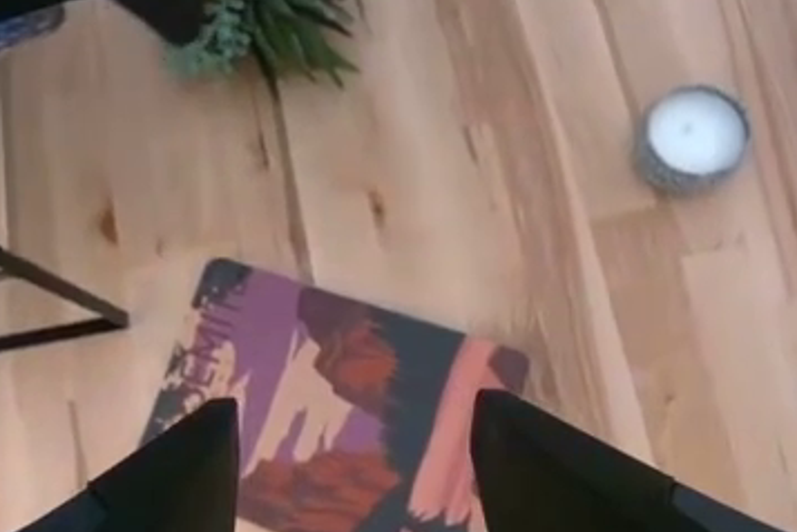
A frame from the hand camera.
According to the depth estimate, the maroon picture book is eighteen inches from the camera.
